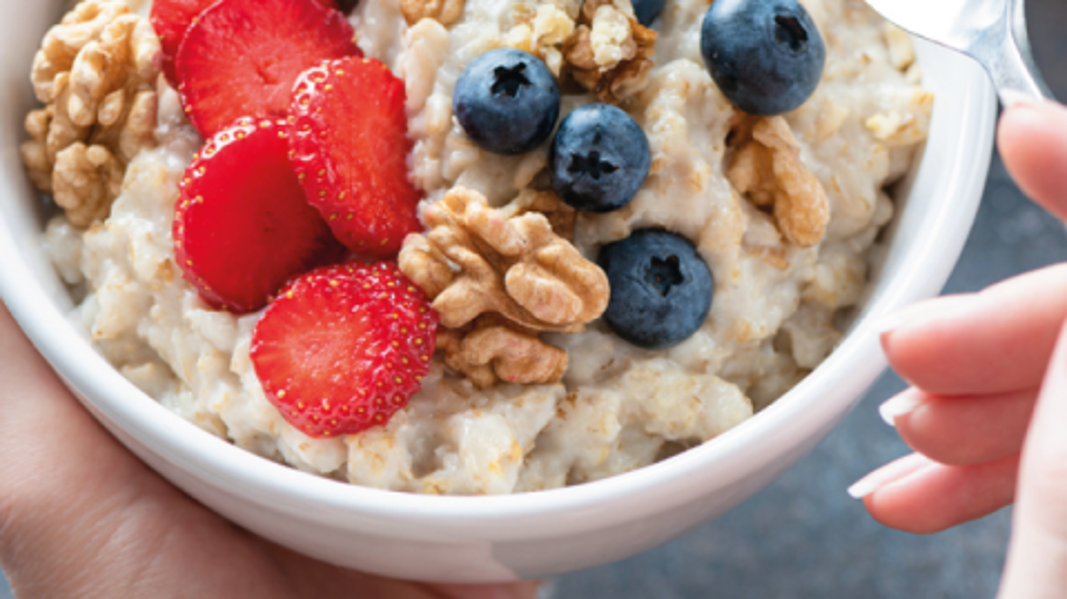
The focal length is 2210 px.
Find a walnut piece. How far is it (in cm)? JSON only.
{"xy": [92, 105], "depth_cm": 30.1}
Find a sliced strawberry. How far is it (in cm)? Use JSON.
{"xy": [246, 219], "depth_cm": 29.0}
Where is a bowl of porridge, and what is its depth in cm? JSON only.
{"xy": [504, 232], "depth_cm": 28.3}
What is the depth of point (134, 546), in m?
0.320
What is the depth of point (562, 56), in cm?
29.3
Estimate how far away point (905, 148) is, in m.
0.309
